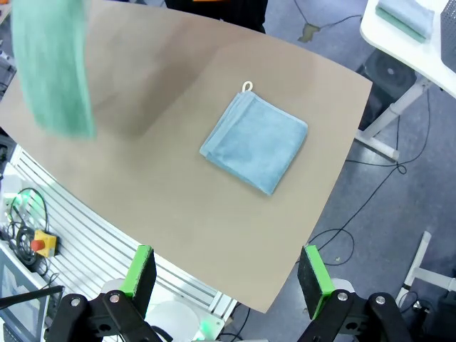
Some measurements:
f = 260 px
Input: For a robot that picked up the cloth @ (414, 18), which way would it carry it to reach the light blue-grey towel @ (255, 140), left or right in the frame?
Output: left
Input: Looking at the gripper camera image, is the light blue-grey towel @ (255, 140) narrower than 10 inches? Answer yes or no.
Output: yes
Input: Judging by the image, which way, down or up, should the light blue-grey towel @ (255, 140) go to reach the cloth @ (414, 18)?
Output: up
